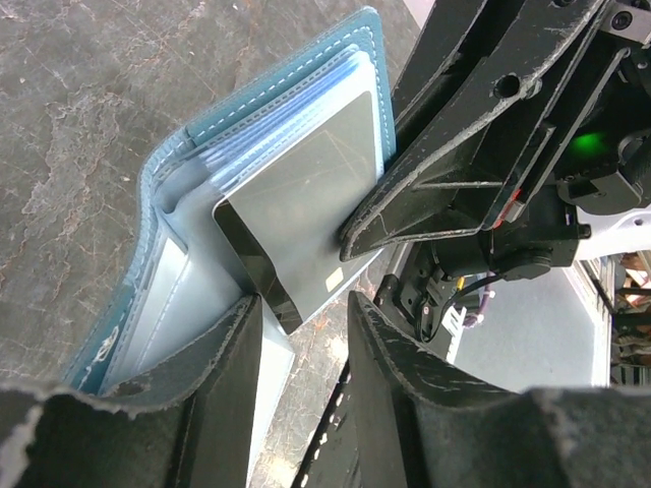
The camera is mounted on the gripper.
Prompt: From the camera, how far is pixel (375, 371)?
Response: 8.4 centimeters.

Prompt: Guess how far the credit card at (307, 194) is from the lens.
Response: 12.3 centimeters.

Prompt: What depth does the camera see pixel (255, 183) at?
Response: 10.6 centimeters.

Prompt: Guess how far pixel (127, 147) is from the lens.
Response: 27.5 centimeters.

